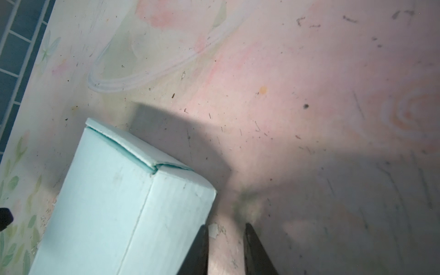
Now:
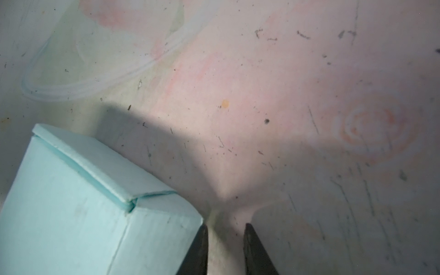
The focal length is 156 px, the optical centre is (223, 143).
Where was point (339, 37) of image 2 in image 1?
[393, 18]
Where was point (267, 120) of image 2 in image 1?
[306, 105]
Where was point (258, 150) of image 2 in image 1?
[296, 135]
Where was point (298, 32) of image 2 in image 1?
[344, 17]
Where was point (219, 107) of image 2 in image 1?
[257, 94]
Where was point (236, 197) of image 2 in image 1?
[271, 179]
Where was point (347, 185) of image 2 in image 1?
[397, 173]
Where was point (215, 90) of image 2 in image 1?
[253, 78]
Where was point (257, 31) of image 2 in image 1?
[299, 20]
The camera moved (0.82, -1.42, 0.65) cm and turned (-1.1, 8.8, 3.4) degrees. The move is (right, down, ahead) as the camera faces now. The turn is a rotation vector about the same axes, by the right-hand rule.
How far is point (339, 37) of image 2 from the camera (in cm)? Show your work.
Same point in image 1: (393, 18)
Lens distortion: small, but non-square pixels can throw off triangulation
Estimated depth: about 10.0 cm
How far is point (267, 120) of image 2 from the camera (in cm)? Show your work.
Same point in image 1: (306, 105)
Lens distortion: small
With the camera's turn undone = (306, 105) rotated by (1.1, -8.8, -3.4) degrees = (275, 100)
Disparity in y = 100 - 120 = -20 px
Pixels from centre = 100 - 143 = -43 px
Depth = (focal length * move down - pixels from centre * move ahead) / disparity = (156 * (-1.42) - (-43) * 0.65) / (-20) = (-221.52 - (-27.95)) / (-20) = -193.57 / (-20) = 9.7 cm
